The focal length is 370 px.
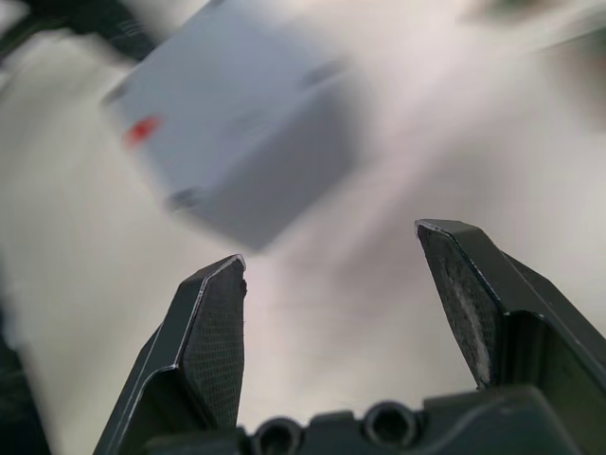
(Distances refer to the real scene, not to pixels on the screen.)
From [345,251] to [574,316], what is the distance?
4.04 inches

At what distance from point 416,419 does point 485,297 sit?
24mm

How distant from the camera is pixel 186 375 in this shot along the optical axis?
0.06 metres

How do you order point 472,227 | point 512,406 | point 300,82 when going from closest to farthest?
point 512,406
point 472,227
point 300,82

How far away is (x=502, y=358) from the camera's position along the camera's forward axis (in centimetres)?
6.5

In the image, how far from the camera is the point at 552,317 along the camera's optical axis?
61mm

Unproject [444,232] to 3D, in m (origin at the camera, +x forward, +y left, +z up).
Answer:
(0.084, -0.032, -0.001)

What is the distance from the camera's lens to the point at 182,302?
0.243 feet

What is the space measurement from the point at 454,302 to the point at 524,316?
2.1cm

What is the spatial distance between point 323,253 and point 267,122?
64 mm

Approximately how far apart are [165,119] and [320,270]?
87 mm

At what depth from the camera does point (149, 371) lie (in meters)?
0.06

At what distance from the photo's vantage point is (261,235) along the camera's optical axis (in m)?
0.17

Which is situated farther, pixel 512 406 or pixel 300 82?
pixel 300 82

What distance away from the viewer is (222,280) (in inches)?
3.45

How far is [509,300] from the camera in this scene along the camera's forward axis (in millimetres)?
63

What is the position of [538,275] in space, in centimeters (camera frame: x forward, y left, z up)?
(6.9, -4.4, -0.9)

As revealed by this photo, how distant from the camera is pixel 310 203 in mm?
172

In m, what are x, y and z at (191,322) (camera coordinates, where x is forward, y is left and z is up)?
(0.069, 0.021, -0.018)

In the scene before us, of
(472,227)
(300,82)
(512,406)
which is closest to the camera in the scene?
(512,406)

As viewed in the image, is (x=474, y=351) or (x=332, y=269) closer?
(x=474, y=351)

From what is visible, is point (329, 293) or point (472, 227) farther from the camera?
point (329, 293)
